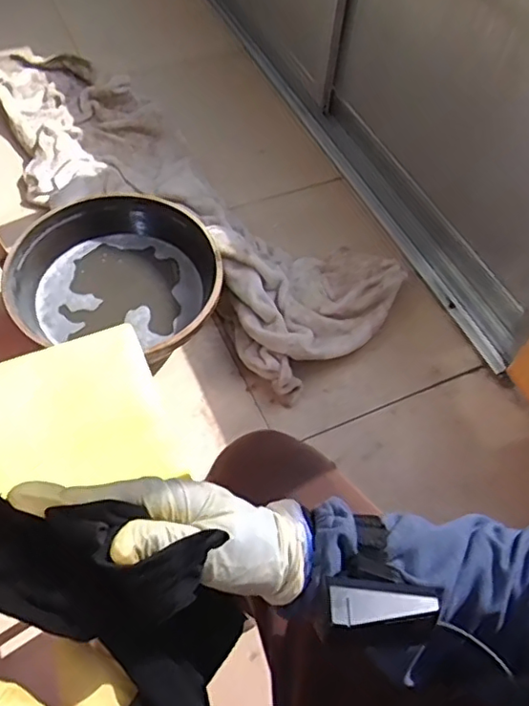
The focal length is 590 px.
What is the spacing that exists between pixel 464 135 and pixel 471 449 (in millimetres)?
649

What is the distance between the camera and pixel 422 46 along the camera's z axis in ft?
3.856

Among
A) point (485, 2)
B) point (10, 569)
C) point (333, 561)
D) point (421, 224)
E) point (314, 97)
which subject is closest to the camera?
point (10, 569)

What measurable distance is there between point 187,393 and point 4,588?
31.37 inches

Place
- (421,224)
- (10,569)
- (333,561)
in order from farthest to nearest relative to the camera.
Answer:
(421,224) → (333,561) → (10,569)

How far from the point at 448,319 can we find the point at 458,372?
125 millimetres

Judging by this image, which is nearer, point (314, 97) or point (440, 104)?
point (440, 104)

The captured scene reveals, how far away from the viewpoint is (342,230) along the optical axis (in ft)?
4.644

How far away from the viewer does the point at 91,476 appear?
2.238 feet

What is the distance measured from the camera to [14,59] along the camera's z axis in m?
1.588

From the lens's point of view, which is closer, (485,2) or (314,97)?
(485,2)

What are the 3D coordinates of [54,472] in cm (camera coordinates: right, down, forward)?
(-24.1, 13.7, 67.3)

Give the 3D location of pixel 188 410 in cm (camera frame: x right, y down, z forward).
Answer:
(-14.1, 10.6, 108.9)

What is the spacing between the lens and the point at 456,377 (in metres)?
1.159

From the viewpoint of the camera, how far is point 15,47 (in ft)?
5.295

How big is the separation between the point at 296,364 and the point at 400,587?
76.7cm

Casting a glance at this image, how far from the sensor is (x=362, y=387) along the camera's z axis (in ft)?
3.698

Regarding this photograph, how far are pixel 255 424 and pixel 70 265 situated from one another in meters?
0.484

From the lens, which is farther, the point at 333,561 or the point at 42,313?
the point at 42,313

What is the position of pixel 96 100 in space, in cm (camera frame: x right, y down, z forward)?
(-41.8, -62.8, 147.3)

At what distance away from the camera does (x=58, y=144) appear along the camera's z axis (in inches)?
54.75

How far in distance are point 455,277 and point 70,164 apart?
35.55 inches

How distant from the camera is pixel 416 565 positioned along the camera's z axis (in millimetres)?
368
